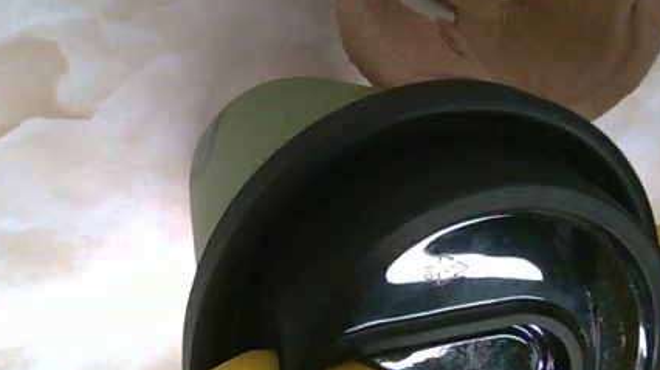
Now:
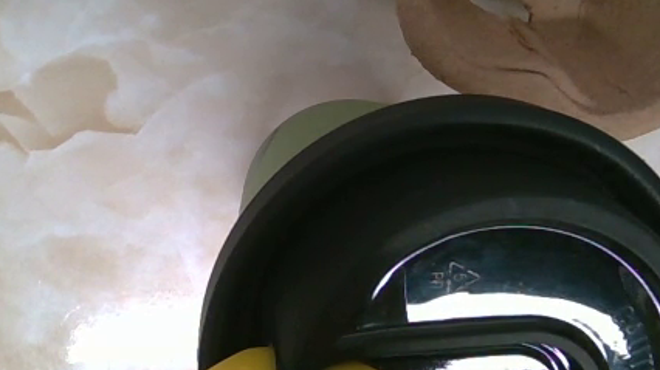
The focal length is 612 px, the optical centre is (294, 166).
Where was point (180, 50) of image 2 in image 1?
[134, 29]
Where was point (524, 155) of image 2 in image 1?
moved
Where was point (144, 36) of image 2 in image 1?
[96, 15]
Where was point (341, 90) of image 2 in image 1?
[301, 68]
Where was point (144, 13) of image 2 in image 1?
out of view
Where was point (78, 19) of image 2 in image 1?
out of view
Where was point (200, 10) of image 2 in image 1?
out of view
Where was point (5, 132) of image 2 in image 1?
out of view
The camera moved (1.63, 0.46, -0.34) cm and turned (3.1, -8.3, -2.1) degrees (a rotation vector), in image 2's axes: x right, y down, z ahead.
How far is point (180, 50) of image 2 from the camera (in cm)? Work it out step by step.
Match in image 1: (134, 29)
Lens distortion: small
With the camera's turn undone = (134, 29) rotated by (-3.1, 8.3, 2.1) degrees = (231, 63)
Shift in x = 231 - 180 = 51 px
Pixels from centre = 231 - 294 = -63 px
Depth = (focal length · move right - pixels from centre · move ahead) / shift = (612 · 1.63 - (-63) · (-0.34)) / 51 = (997.56 - 21.42) / 51 = 976.14 / 51 = 19.1 cm
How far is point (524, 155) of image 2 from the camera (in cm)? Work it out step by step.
Match in image 1: it moved, so can't triangulate
Depth ≈ 9.7 cm
